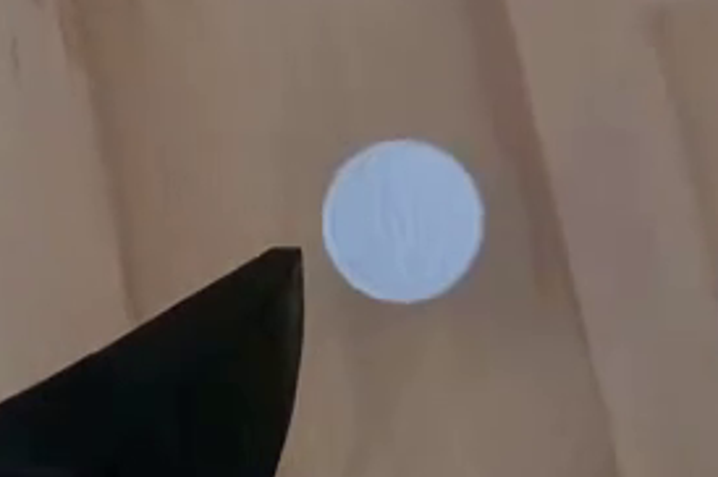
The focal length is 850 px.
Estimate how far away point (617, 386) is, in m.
0.278
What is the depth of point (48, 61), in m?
0.273
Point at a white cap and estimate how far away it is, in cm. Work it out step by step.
Position in the image: (404, 218)
Edge pixels: (403, 140), (403, 302)
Size in pixels = 302 - 140 = 162 px
Physical size ≈ 3.8 cm
Depth = focal length * physical size / size in pixels = 850 * 3.8 / 162 = 19.9 cm
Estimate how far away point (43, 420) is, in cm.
6.3
